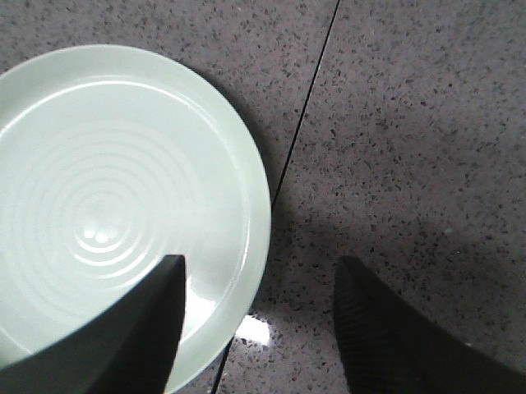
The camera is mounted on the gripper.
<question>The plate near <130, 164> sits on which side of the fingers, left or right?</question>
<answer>left</answer>
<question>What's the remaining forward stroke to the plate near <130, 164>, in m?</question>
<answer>approx. 0.108 meters</answer>
